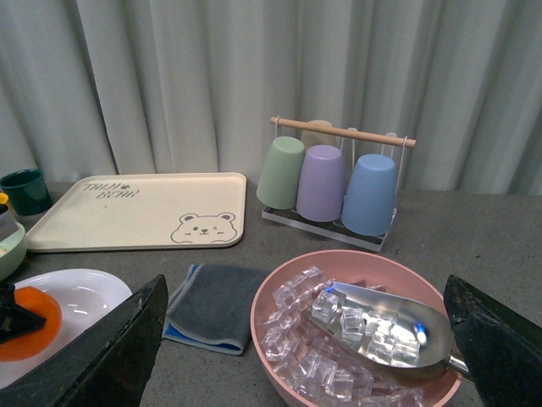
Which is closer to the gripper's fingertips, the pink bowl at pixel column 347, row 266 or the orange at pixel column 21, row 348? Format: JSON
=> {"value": "pink bowl"}
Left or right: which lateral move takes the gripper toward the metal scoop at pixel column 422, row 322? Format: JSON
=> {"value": "right"}
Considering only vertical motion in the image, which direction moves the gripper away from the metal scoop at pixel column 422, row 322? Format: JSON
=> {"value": "up"}
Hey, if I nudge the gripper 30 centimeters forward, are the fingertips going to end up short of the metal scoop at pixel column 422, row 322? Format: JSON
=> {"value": false}
